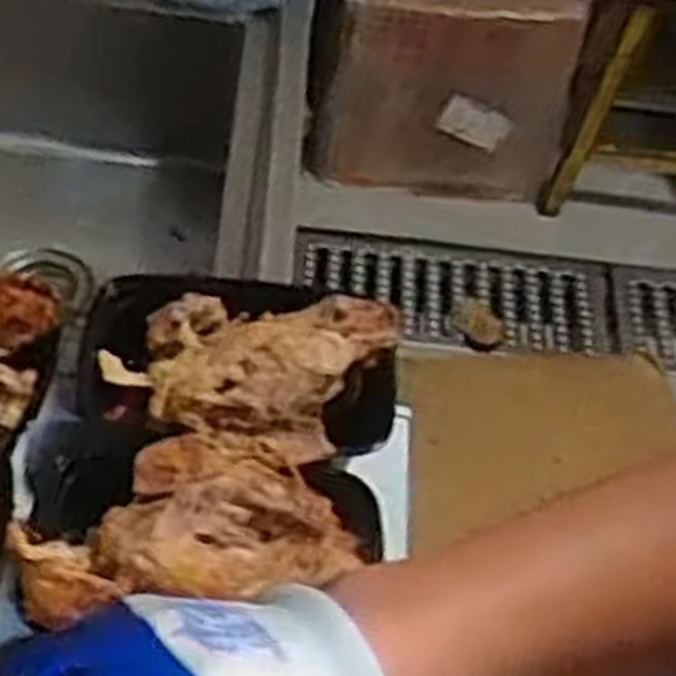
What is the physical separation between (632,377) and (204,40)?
1273mm

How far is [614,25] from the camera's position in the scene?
2.817 metres

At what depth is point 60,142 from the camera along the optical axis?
1.591 metres

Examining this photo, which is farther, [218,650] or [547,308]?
[547,308]

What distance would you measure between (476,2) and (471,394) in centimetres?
87.9

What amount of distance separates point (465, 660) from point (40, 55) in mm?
1243

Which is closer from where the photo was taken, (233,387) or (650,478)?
(650,478)

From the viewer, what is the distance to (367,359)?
0.811 metres

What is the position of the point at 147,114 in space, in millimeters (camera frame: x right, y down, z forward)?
(-250, -293, 1561)

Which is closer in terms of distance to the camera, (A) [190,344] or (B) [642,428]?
(A) [190,344]

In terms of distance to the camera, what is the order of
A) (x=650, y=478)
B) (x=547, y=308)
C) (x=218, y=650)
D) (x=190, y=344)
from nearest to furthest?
(x=218, y=650)
(x=650, y=478)
(x=190, y=344)
(x=547, y=308)

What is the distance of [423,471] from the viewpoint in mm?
2167

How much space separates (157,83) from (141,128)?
7.5cm

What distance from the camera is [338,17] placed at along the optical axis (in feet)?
7.996

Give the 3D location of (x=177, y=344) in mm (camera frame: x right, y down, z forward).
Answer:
(-110, 5, 811)

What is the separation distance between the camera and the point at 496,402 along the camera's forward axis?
226.6 cm

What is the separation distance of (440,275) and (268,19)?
138.8 centimetres

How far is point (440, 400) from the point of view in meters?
2.227

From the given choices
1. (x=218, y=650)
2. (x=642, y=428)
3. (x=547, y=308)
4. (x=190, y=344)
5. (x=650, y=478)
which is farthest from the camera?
(x=547, y=308)

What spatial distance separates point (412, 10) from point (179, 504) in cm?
195.5

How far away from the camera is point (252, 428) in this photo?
0.762m

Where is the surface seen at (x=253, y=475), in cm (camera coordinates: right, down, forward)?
(-5.0, 8.2, 70.8)

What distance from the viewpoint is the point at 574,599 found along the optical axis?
0.463 meters
